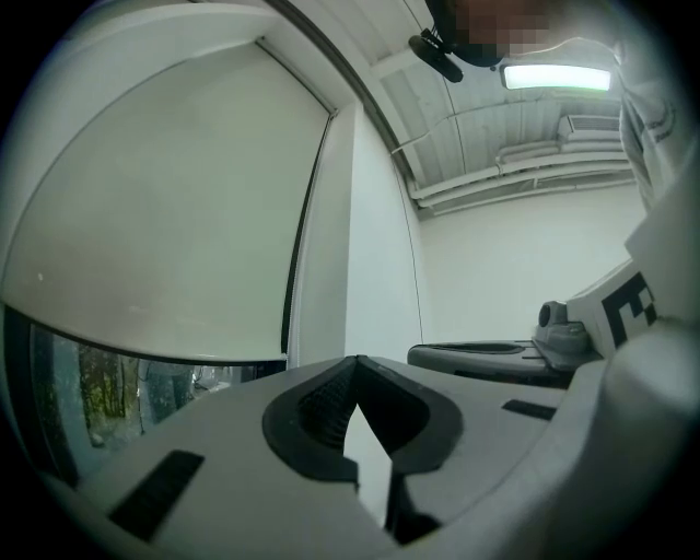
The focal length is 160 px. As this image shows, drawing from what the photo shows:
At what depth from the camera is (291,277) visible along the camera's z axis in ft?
1.71

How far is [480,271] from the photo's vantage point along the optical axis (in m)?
1.41

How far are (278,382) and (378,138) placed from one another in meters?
1.60

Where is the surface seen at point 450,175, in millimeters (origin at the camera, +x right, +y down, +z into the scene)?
(1169, -1228, 1612)

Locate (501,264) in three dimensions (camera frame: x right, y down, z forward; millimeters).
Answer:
(1481, -140, 1304)

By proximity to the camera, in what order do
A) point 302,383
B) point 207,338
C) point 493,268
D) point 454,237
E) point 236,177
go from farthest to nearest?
point 454,237, point 493,268, point 236,177, point 207,338, point 302,383

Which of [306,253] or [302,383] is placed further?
[306,253]

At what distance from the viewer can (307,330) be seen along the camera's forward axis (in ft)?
1.46

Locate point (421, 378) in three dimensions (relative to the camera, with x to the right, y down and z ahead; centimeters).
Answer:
(3.4, 4.9, 7.0)

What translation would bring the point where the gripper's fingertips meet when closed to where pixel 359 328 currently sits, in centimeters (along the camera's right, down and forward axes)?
(1.1, 7.7, 30.4)

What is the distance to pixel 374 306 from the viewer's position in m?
0.51

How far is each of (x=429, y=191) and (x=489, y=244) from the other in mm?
839

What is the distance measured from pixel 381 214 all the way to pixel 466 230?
4.839 feet

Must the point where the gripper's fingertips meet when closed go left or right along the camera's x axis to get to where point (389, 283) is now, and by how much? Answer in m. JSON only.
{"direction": "right", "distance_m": 0.144}

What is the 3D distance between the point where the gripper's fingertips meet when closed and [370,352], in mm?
369

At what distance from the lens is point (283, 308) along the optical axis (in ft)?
1.57

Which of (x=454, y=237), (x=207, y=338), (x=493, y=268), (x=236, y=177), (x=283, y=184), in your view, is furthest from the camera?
(x=454, y=237)

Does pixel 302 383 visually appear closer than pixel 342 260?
Yes

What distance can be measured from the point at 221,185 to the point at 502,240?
85.21 inches

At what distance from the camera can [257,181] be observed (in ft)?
1.45

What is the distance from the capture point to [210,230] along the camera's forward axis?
32.0 cm

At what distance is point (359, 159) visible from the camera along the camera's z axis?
0.62m

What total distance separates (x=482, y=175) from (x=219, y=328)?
2.11m

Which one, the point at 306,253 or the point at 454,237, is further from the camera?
the point at 454,237

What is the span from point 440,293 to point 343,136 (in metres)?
1.59

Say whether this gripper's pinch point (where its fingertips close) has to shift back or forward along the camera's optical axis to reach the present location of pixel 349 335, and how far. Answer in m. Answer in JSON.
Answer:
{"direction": "forward", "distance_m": 0.265}

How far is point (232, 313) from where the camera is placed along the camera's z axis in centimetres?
34.8
